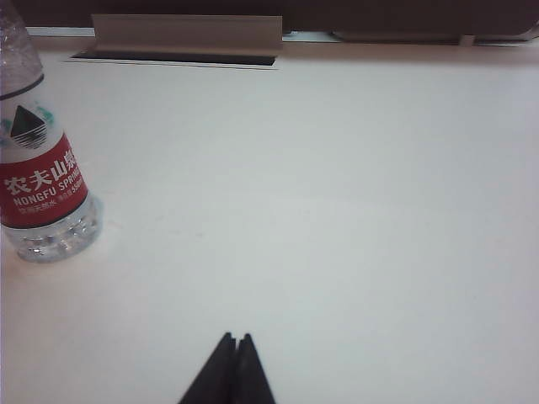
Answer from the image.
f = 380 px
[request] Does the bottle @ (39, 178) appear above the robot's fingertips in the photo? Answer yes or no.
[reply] yes
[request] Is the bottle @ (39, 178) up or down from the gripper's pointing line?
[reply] down
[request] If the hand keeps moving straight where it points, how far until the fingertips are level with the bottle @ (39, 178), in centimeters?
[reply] 15.9
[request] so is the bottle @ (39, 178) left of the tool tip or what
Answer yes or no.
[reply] yes
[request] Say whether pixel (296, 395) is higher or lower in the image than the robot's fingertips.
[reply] lower
